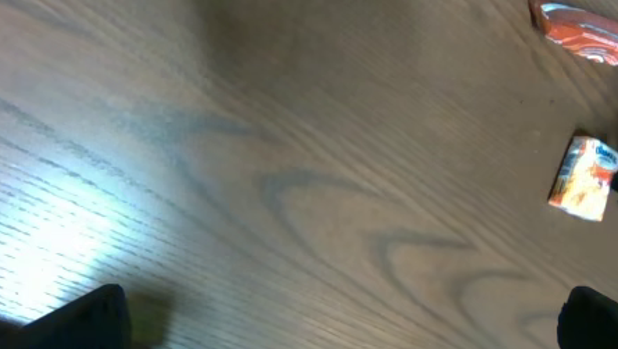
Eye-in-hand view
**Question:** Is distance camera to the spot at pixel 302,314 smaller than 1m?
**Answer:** yes

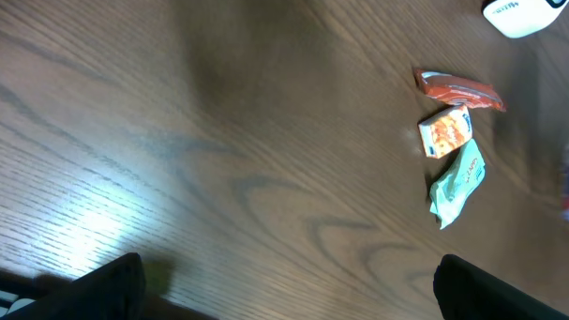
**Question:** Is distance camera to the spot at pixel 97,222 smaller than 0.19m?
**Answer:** no

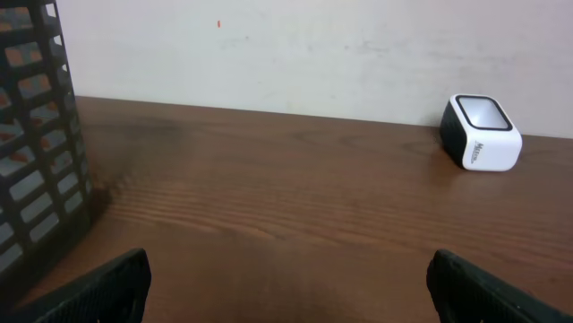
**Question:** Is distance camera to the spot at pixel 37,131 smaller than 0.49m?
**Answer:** yes

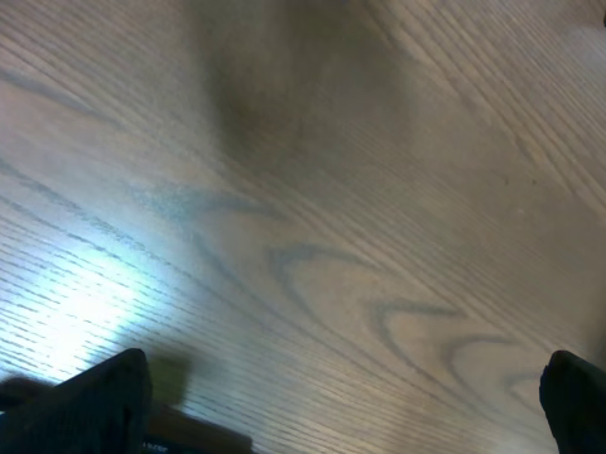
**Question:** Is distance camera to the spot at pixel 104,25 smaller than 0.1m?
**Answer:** no

